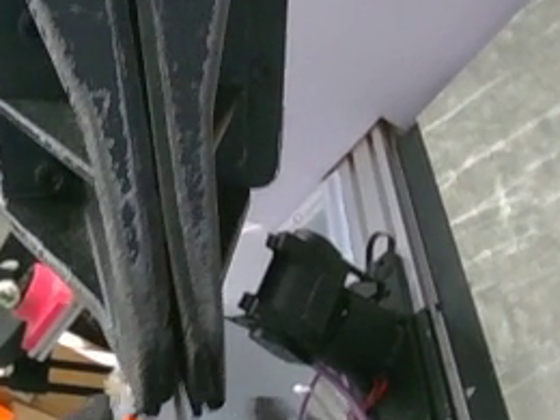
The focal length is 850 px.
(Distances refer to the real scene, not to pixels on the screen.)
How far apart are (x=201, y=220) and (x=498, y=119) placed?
25.50 inches

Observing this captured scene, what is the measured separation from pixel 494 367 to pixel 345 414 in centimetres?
15.0

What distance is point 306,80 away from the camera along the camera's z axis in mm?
869

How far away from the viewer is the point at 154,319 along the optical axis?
11.5cm

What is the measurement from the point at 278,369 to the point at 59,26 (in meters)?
0.715

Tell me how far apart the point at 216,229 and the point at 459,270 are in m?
0.570

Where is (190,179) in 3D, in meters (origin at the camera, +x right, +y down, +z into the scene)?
(-0.013, -0.004, 0.125)

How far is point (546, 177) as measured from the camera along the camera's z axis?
646mm

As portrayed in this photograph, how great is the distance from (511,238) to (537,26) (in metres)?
0.215

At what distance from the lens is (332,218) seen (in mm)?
877

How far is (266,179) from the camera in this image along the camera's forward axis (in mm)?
189

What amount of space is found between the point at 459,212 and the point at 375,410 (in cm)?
17.9

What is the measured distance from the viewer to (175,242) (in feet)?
0.398

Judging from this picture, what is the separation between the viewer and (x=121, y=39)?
12.9cm

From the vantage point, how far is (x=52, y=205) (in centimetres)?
17.1

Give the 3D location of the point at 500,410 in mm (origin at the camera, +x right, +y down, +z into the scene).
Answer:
(145, 133, 560)

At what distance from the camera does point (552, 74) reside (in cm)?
70.6

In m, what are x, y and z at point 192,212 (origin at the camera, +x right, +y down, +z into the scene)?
(-0.013, 0.000, 0.124)
